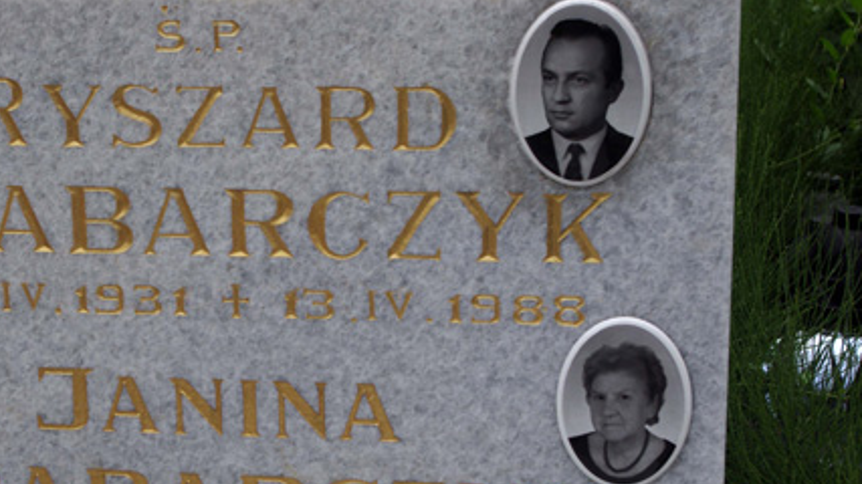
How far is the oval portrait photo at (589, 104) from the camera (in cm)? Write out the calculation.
Opposite edges: (577, 0), (577, 187)
True size ~ 14.9 cm
Apparent size = 187 - 0 = 187 px
Focal length ~ 2150 px
Depth = focal length * true size / apparent size = 2150 * 14.9 / 187 = 171.3 cm
